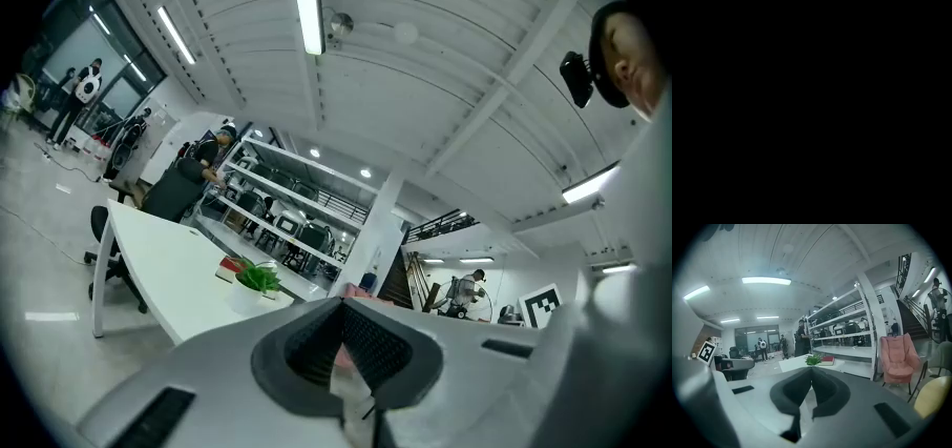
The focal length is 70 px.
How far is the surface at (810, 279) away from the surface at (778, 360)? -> 4.26 metres
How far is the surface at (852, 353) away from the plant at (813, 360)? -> 1.14 metres
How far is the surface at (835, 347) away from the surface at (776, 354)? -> 4.14 metres
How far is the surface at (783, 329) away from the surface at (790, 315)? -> 1.27 metres
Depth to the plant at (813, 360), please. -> 0.49 metres
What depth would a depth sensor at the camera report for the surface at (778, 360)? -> 3.59 metres
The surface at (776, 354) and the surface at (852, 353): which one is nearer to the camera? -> the surface at (852, 353)
